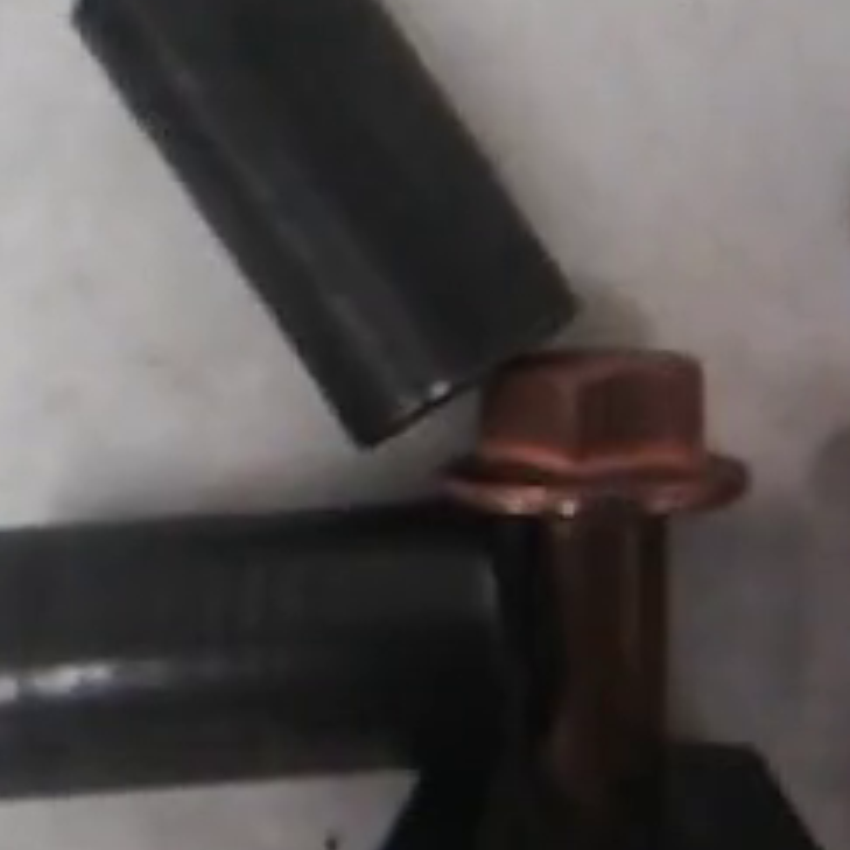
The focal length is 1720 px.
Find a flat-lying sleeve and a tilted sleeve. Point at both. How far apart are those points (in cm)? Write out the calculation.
Flat-lying sleeve: at (229, 645), depth ~ 10.1 cm
Tilted sleeve: at (323, 148), depth ~ 10.0 cm
Gap across the image ~ 3.0 cm
Depth gap = 10.1 - 10.0 = 0.1 cm
Straight-line distance = sqrt(gap across the image**2 + depth gap**2) = sqrt(3.0**2 + 0.1**2) = 3.0 cm
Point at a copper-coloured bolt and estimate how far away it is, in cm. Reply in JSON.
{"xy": [592, 438], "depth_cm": 10.1}
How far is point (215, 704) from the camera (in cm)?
10.1
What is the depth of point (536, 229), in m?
0.115
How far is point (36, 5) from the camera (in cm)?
11.4
